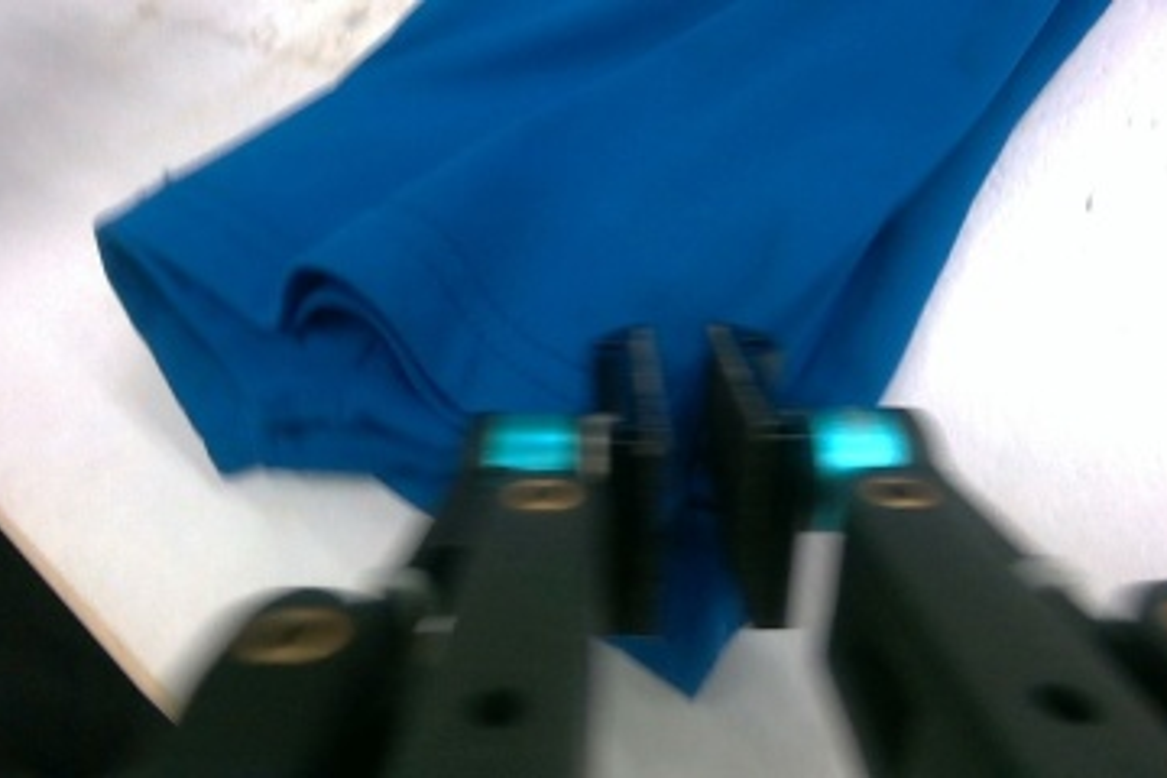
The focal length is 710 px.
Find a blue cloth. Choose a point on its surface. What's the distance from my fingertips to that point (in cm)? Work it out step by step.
Where the fingertips would meet: at (660, 442), depth ≈ 11.2 cm
Blue cloth: at (578, 170), depth ≈ 14.6 cm
Ahead = object depth - fingertip depth = 14.6 - 11.2 = 3.4 cm
Right of the fingertips ≈ -1.4 cm
Down from the fingertips ≈ -5.4 cm
Distance = √(ahead² + right² + down²) = √(3.4² + (-1.4)² + (-5.4)²) = 6.5 cm
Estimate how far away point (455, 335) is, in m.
0.12
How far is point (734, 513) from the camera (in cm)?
8.8
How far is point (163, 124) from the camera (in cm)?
21.9
